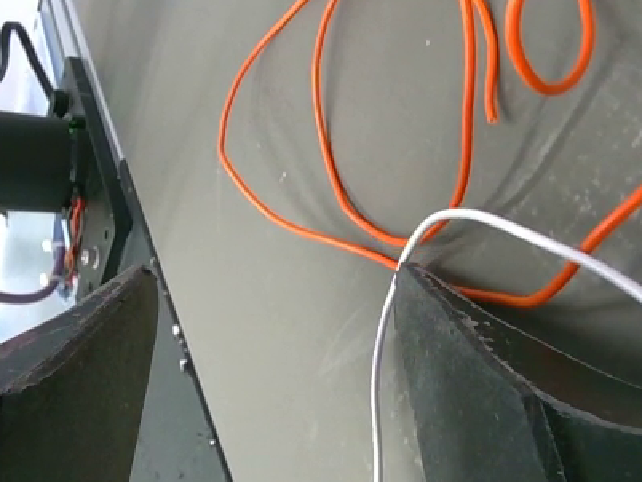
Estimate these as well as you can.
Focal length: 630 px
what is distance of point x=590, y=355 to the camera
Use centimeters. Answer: Roughly 11.5 cm.
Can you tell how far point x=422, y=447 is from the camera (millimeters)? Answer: Roughly 131 mm.
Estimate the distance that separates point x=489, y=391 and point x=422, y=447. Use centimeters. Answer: Roughly 4.7 cm.
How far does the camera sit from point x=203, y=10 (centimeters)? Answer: Roughly 26.4 cm.
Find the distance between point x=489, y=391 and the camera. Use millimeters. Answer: Roughly 89 mm.
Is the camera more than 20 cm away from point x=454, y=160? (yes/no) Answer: No.
